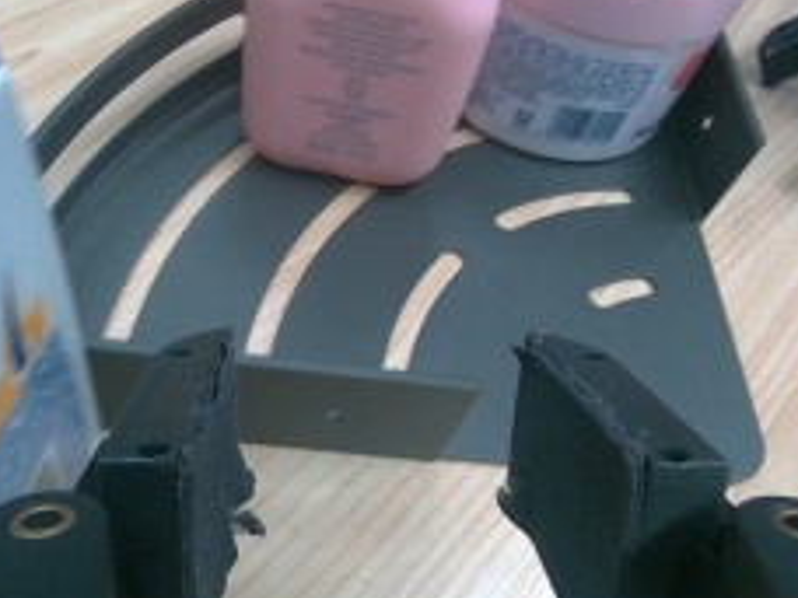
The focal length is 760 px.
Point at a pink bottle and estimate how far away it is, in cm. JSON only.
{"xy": [365, 19], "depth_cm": 20.1}
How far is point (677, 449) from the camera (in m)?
0.08
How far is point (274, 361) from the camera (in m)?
0.17
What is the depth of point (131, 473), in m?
0.07
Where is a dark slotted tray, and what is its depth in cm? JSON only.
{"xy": [327, 400], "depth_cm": 18.4}
